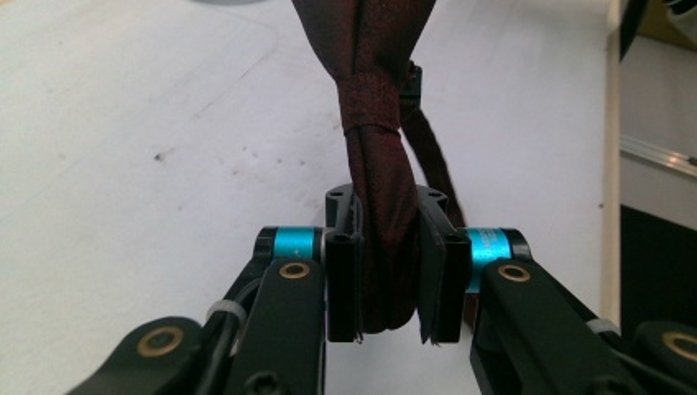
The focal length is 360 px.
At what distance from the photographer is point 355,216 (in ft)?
0.29

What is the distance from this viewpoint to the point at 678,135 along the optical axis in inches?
47.27

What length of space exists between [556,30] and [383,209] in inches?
14.04

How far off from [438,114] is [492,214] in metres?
0.09

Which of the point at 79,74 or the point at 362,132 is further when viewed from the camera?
the point at 79,74

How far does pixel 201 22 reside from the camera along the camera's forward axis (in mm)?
314

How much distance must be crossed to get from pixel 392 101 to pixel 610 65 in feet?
1.06

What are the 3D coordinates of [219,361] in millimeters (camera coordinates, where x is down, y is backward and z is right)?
(26, -57, -21)

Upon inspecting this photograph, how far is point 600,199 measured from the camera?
0.22 meters

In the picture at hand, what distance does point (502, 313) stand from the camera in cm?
6.2

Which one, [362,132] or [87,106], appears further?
[87,106]

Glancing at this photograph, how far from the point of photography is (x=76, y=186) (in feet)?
0.67

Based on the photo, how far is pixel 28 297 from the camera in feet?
0.55

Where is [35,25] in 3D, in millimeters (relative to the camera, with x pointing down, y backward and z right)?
(-144, -297, -262)

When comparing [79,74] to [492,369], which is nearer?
[492,369]

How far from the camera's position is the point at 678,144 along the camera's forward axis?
1.18m

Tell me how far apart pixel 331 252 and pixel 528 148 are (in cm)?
21.4
